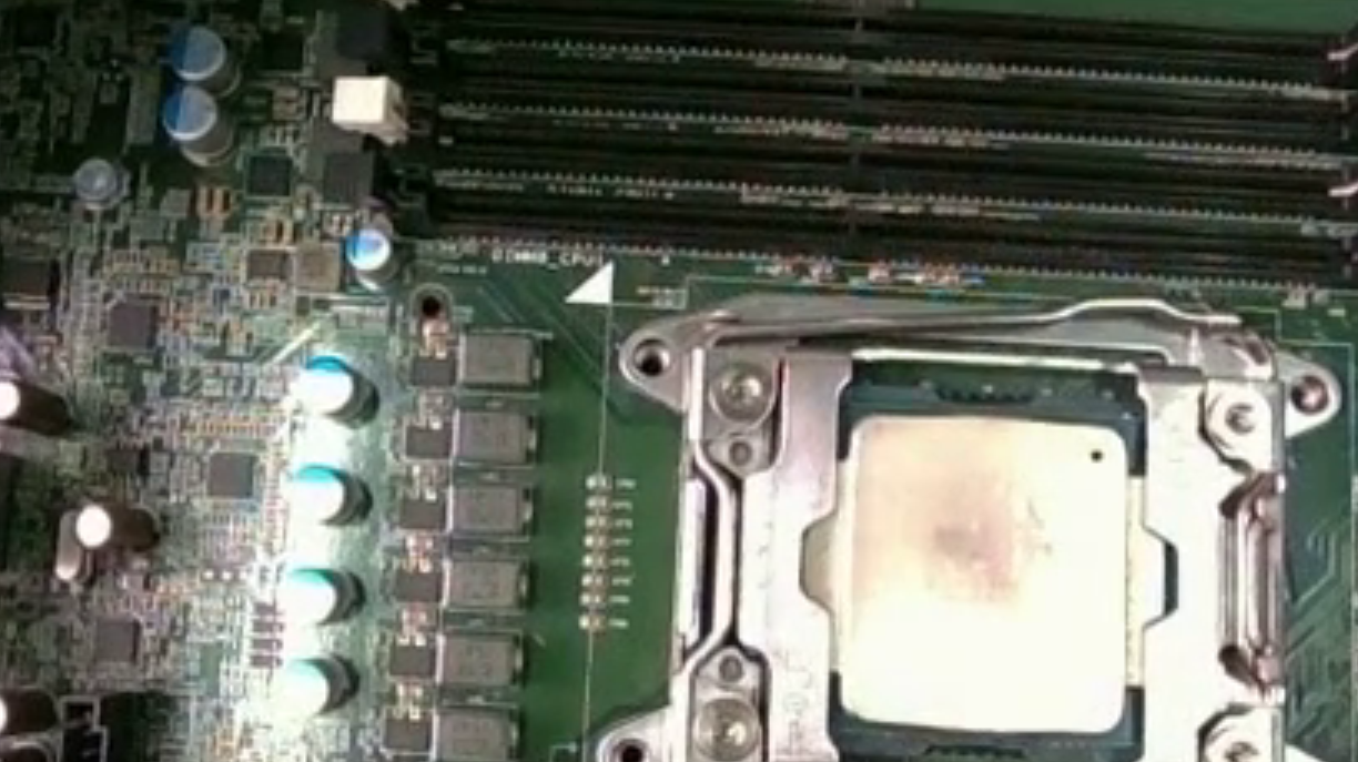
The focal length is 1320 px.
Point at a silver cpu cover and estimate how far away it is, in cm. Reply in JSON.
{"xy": [990, 560], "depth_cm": 17.7}
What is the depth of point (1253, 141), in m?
0.190
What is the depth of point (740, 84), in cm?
18.9
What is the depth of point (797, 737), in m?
0.175
